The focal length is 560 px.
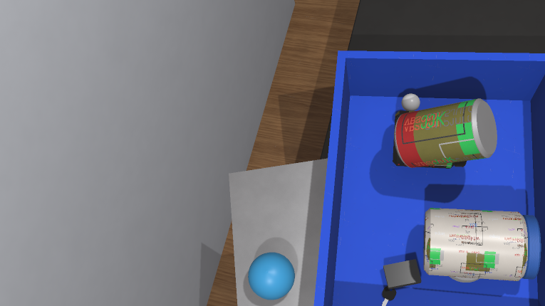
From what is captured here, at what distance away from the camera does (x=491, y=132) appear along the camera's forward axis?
68.6 centimetres

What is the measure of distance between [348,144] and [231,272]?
71.3 centimetres

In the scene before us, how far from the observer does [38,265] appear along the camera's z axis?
755mm

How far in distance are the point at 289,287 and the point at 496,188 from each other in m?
0.335

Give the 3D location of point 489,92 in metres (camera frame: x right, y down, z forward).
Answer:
(0.330, -0.091, 0.839)

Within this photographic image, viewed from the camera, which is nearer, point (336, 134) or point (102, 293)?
point (336, 134)

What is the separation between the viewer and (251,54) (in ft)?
4.690

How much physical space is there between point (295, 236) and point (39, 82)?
0.411m

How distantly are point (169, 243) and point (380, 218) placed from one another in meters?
0.504

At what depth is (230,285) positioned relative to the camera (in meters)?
1.453

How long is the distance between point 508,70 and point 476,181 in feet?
0.541

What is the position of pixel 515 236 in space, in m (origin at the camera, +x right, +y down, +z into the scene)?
(0.297, 0.102, 0.671)

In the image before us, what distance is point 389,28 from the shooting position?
0.941 metres

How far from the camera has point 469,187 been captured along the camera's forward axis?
81.4cm

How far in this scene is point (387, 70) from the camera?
81.7 cm

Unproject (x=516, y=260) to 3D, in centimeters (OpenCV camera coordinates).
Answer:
(29.7, 13.1, 66.9)

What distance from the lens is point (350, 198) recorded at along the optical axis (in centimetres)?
84.1

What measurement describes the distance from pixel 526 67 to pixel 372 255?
0.339 metres

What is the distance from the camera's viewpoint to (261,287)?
0.761 meters
